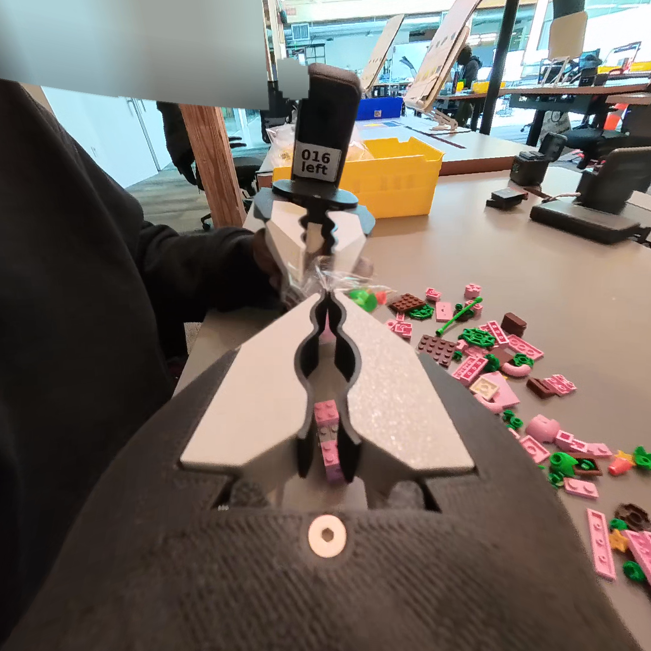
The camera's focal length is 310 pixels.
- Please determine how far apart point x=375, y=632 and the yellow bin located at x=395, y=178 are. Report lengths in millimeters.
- about 565 mm
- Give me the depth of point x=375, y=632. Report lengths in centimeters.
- about 4.1 cm
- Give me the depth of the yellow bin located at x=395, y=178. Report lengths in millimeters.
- about 515 mm
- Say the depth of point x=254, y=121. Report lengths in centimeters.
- about 486.3 cm
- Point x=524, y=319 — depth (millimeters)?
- about 316 mm
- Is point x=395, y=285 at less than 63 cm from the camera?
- yes
